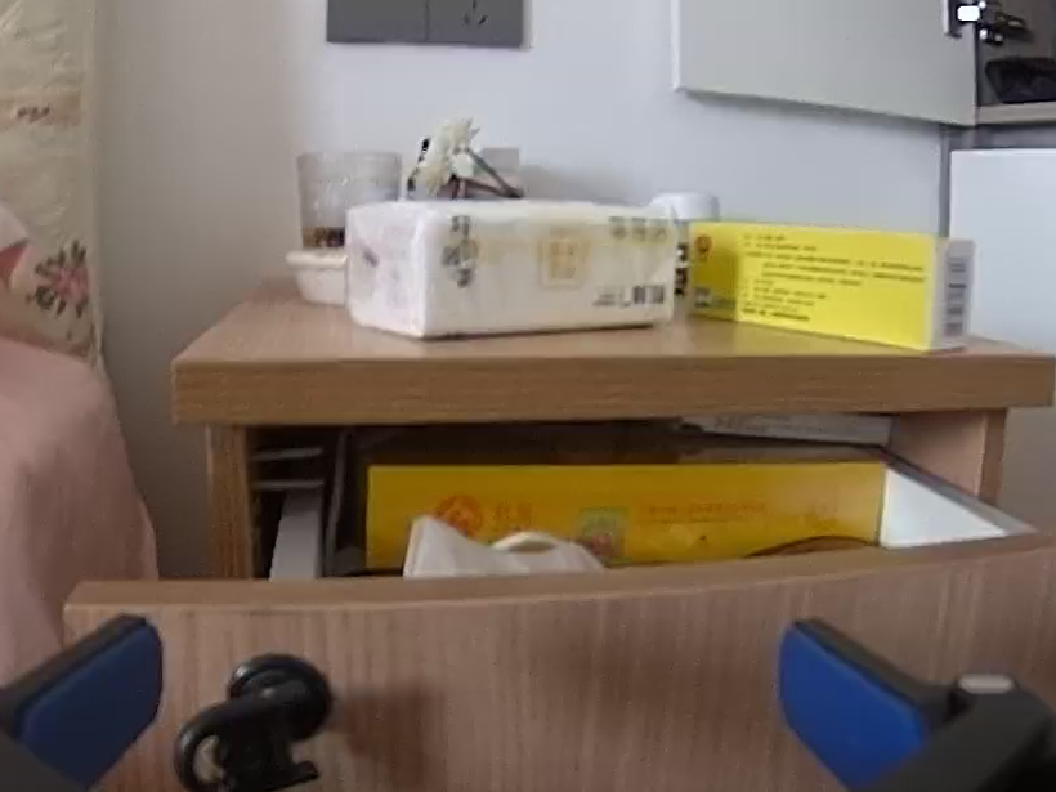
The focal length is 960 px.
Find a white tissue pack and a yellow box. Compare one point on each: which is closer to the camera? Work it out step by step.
White tissue pack: pixel (426, 269), depth ≈ 39.4 cm
Yellow box: pixel (634, 514), depth ≈ 44.5 cm
Compare the depths: 39.4 < 44.5
Closer to the camera: white tissue pack
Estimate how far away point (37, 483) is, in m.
0.404
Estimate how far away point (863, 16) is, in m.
0.841
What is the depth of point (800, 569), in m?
0.226
